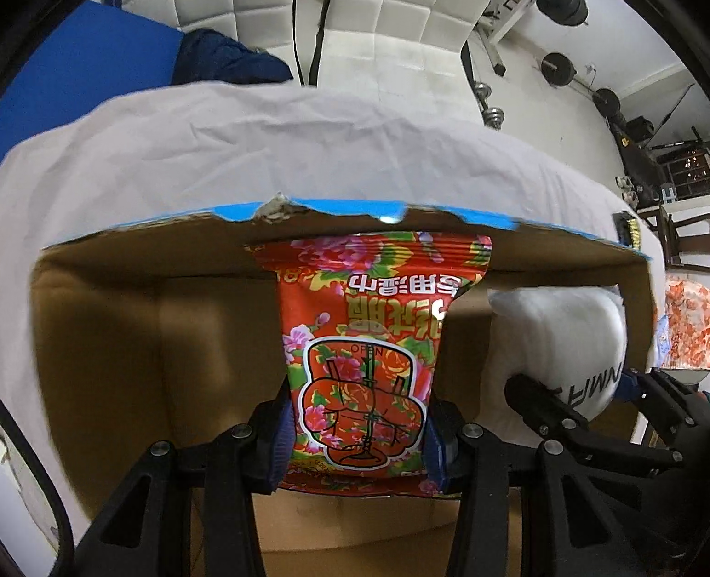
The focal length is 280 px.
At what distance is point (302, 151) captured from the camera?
0.171 m

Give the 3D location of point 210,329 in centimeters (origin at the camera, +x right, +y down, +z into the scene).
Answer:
(-8.9, 2.5, 15.7)

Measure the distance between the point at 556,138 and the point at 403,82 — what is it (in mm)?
1338

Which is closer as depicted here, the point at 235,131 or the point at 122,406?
the point at 122,406

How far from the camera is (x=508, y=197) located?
0.197 m

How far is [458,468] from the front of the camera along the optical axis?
0.200ft

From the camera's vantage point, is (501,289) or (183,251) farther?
(501,289)

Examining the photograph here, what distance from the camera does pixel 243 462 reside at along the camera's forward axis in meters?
0.062

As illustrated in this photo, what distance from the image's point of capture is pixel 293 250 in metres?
0.085

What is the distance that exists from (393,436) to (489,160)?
0.207 metres

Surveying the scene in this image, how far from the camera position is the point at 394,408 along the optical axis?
85 mm

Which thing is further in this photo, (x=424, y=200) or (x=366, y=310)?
(x=424, y=200)

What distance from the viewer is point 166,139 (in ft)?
0.490

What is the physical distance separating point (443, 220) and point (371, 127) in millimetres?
134

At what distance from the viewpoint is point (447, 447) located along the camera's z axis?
67 millimetres

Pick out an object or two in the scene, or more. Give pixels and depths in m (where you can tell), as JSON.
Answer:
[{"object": "open cardboard box", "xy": [99, 339]}, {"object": "red floral wet-wipe pack", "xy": [365, 358], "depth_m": 0.085}]

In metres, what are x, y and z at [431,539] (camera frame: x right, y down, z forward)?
(0.068, 0.219, 0.167)

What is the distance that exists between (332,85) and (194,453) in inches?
25.14
